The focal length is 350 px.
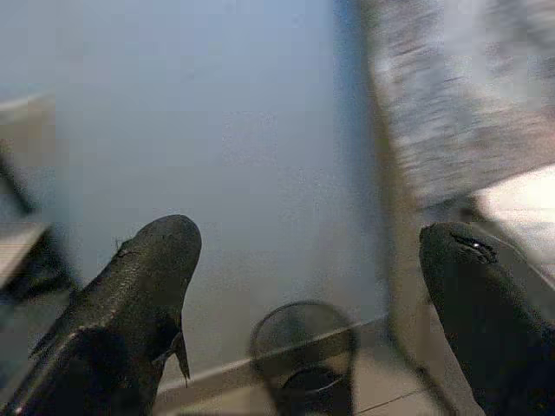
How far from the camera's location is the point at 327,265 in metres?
0.88

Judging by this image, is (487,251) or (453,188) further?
(453,188)

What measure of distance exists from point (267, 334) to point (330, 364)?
0.20 meters

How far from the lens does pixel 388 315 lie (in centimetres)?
93.2

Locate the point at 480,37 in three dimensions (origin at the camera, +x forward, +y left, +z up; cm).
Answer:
(61.2, -34.7, 29.5)

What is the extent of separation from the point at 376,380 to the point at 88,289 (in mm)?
990

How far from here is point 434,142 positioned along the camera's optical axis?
61.8cm

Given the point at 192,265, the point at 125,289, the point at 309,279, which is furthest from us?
the point at 309,279

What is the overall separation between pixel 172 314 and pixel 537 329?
0.07 meters

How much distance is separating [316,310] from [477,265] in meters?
0.89

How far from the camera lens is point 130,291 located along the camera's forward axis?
67 mm

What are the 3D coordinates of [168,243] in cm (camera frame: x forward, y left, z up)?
(8.9, 2.8, -0.9)

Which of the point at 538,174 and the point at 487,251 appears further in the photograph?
the point at 538,174

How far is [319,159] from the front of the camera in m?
0.79

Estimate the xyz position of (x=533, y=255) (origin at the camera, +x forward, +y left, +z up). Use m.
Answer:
(0.516, -0.371, -0.071)

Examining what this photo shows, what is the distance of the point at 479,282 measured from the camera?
7.4cm

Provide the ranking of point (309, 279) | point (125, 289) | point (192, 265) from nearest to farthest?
point (125, 289), point (192, 265), point (309, 279)

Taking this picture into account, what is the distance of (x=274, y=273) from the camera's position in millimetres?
857

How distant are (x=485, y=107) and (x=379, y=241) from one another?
384mm

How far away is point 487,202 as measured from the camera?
61.0cm

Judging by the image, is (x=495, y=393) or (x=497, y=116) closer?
(x=495, y=393)

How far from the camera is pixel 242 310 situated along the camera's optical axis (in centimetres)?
87.3

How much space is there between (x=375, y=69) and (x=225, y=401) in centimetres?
88.5
